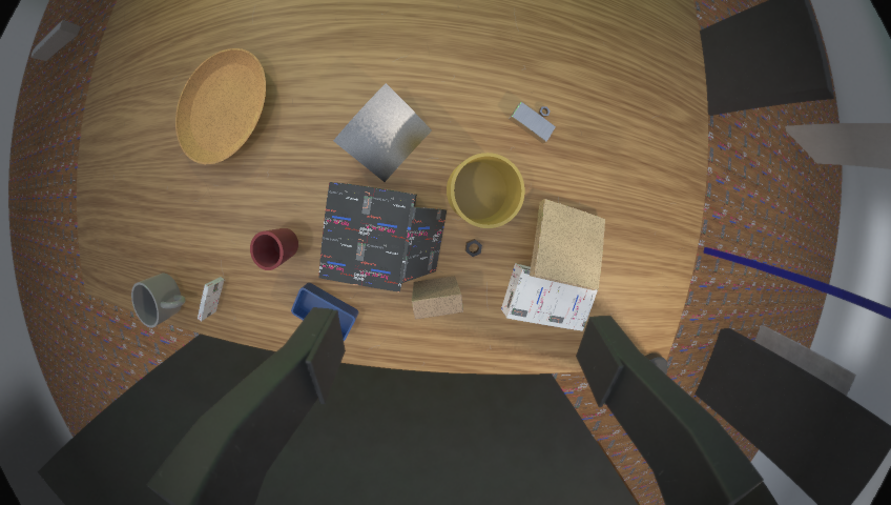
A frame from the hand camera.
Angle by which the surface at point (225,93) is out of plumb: 90°
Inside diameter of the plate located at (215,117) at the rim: 16.8 cm
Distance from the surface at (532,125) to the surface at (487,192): 10.4 cm
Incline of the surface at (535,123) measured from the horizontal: 1°
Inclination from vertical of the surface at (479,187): 90°
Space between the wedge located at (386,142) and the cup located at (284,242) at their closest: 12.7 cm
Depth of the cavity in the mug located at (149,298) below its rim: 5.7 cm
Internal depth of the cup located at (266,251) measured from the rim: 5.2 cm
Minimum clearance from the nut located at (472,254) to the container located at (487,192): 2.1 cm
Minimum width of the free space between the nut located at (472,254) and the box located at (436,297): 3.4 cm
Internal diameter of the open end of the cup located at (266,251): 4.0 cm
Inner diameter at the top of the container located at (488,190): 7.3 cm
